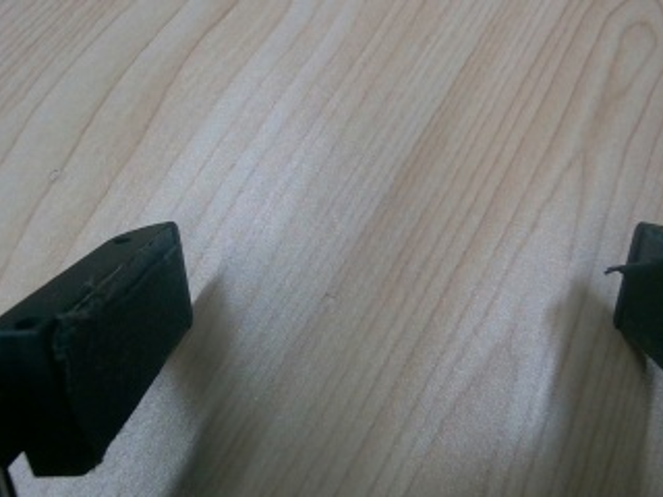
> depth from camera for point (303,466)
The distance between the lens and point (303,466) is 3 in.
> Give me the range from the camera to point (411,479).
Point (411,479) appears at a camera distance of 3 in.
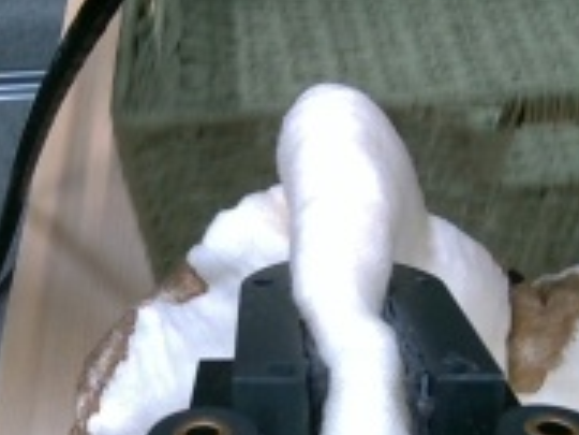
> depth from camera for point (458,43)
The distance between the lens and point (458,43) is 18 in.
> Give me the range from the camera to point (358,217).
Point (358,217) appears at a camera distance of 4 in.
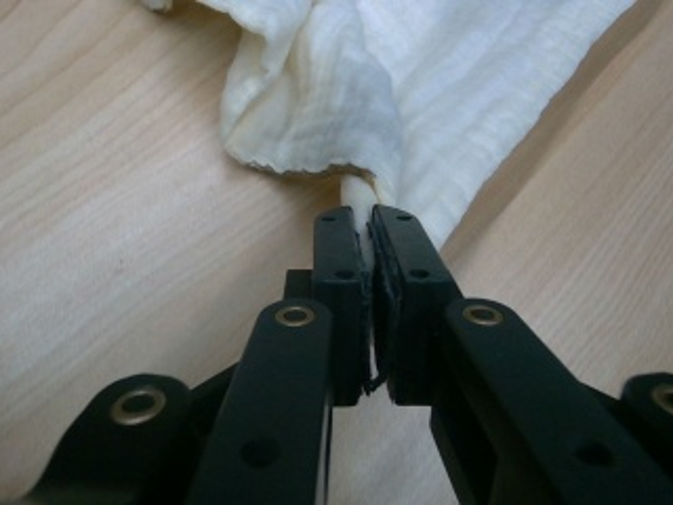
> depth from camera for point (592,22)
The distance between the lens and point (592,22) is 7 in.
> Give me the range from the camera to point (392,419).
Point (392,419) appears at a camera distance of 5 in.
